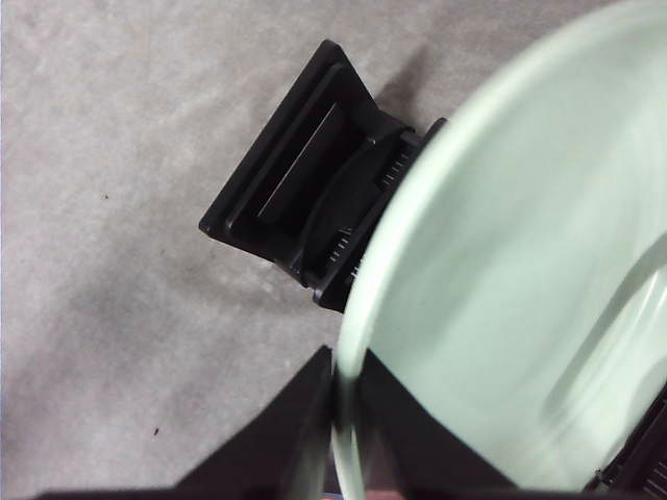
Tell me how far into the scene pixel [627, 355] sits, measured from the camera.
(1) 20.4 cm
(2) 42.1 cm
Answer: 1
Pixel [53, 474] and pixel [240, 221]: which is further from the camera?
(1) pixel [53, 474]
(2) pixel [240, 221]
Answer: 1
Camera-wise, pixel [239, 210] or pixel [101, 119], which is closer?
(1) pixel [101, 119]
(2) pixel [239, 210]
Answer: 2
